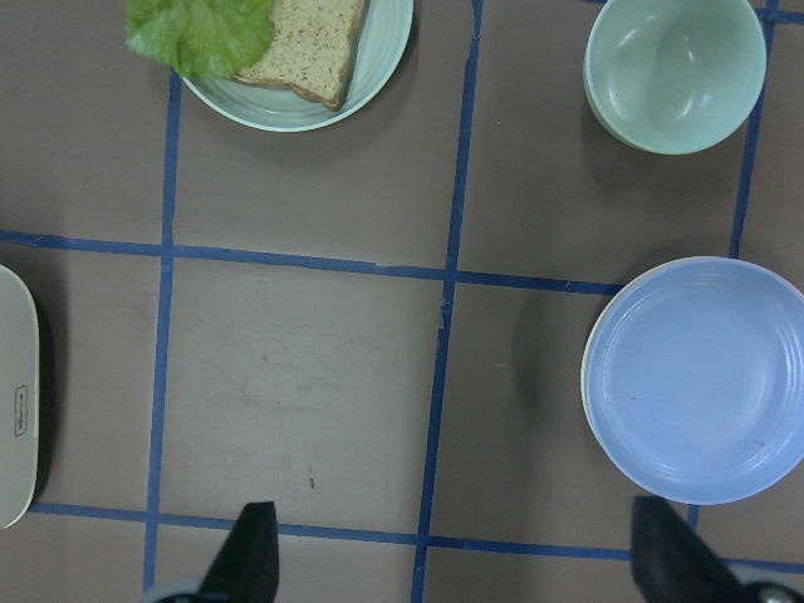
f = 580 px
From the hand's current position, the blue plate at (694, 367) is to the right.
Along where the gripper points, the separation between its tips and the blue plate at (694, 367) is thirty-four centimetres.
